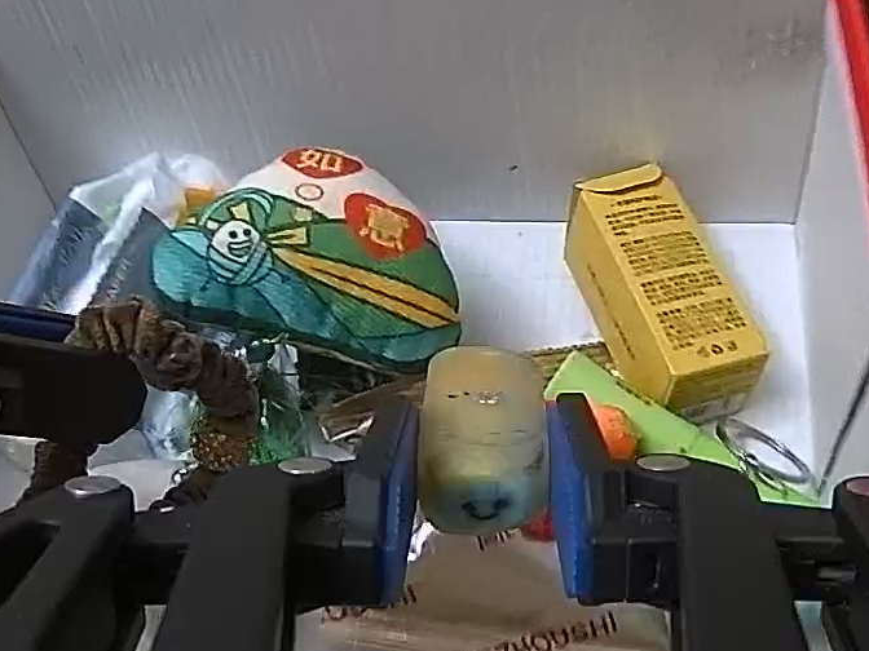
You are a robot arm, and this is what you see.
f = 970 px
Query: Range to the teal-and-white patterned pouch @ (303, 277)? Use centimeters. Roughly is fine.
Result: 24 centimeters from the camera.
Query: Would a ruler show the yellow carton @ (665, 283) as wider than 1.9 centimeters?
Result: yes
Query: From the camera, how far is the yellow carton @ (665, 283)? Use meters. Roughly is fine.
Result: Maybe 0.26 meters.
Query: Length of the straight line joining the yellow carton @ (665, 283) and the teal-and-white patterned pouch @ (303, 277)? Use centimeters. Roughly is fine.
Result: I get 10 centimeters.
